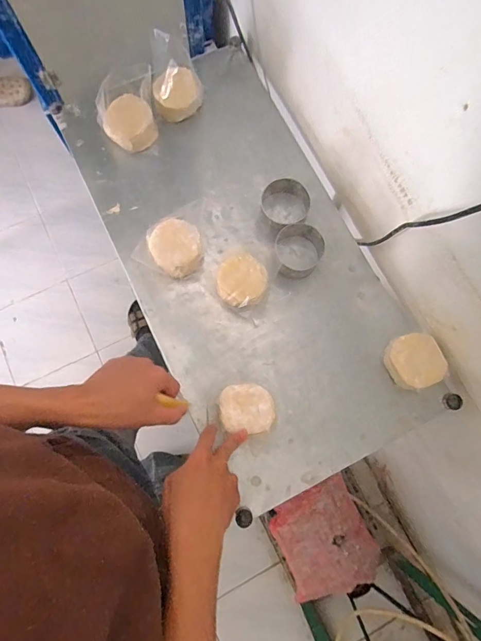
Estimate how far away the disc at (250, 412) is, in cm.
56.4
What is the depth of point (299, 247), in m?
0.63
